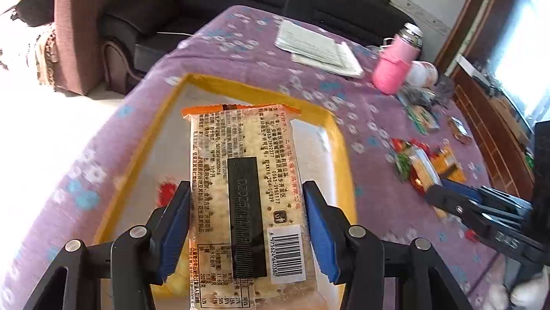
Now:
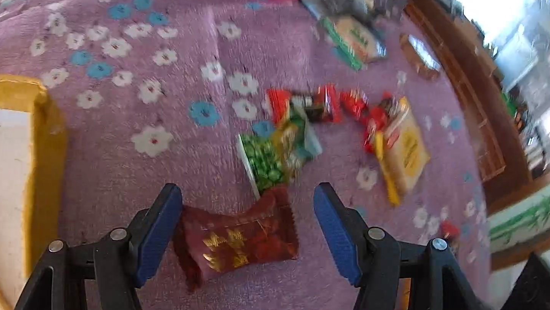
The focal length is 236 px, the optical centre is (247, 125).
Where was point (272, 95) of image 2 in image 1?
[393, 141]
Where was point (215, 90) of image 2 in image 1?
[375, 134]
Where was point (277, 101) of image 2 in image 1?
[396, 143]
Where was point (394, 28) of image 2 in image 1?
[444, 112]
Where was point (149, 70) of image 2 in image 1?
[348, 120]
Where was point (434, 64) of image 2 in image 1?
[468, 134]
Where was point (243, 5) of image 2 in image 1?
[374, 95]
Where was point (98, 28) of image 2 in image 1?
[317, 93]
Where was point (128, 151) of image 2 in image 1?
[351, 150]
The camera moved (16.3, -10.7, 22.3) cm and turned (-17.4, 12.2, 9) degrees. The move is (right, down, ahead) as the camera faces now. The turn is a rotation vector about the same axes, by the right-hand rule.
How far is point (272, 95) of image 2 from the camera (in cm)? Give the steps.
In image 1: (393, 141)
Lens distortion: too large to triangulate
Estimated depth ≈ 20.0 cm
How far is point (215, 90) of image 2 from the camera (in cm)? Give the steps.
In image 1: (375, 134)
Lens distortion: too large to triangulate
Estimated depth ≈ 18.4 cm
